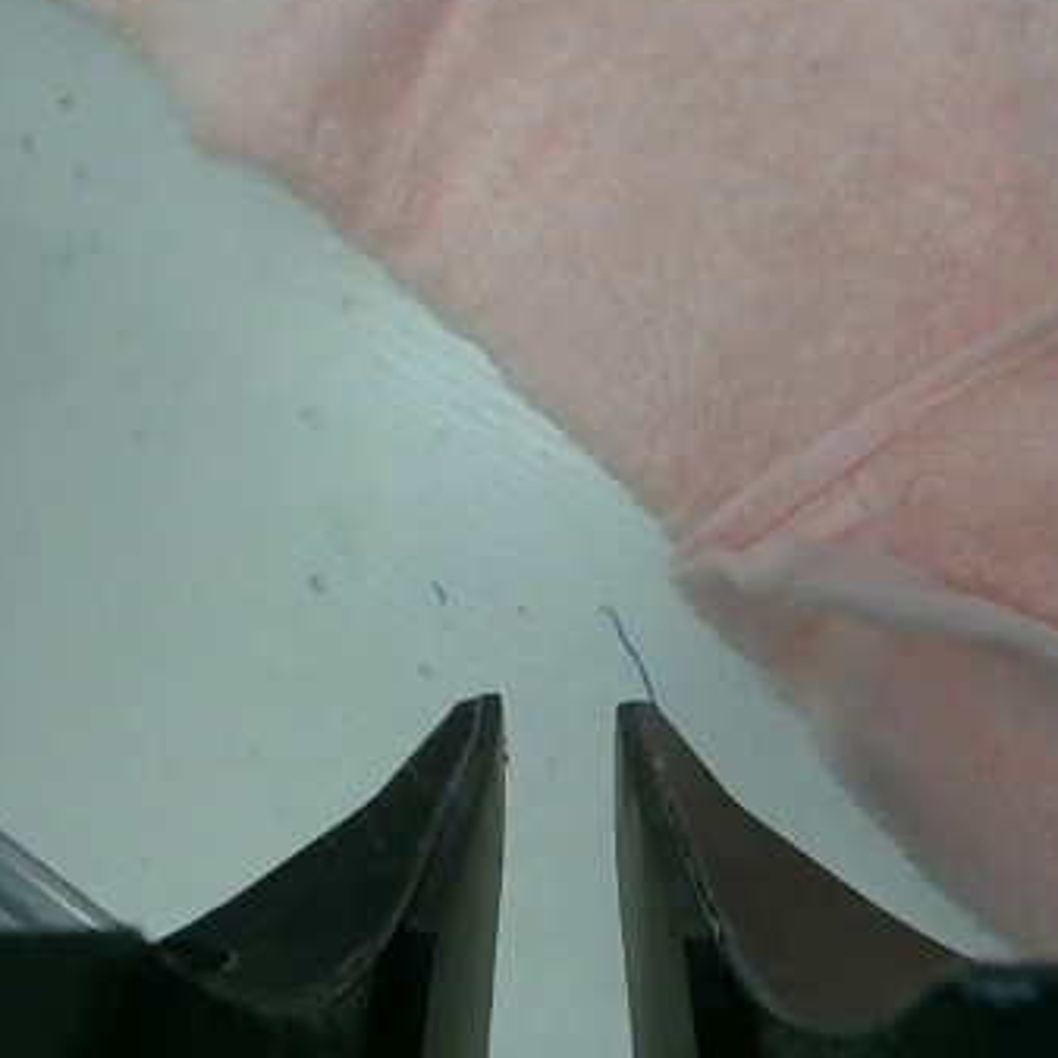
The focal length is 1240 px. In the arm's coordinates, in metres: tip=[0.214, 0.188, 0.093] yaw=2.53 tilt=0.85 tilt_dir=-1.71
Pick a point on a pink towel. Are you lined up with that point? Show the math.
Pink towel: at (1034, 274)
Going straight down, the gripper lands at: (770, 617)
Offset right in the picture ≈ 0.042 m
Offset up in the picture ≈ 0.058 m
Picture right, in the arm's axes = (cos(yaw), sin(yaw)) = (cos(2.53), sin(2.53)) = (-0.819, 0.574)
Picture up, in the arm's axes = (-sin(yaw), cos(yaw)) = (-0.574, -0.819)
Move = offset right · picture right + offset up · picture up = 0.042 · (-0.819, 0.574) + 0.058 · (-0.574, -0.819) = (-0.068, -0.023) m
Target = tip + move = (0.214, 0.188) + (-0.068, -0.023) = (0.146, 0.165) m
Distance to move = √((-0.068)² + (-0.023)²) = 0.072 m
Lined up (within 0.02 m)? 0.072 ≥ 0.02, so no
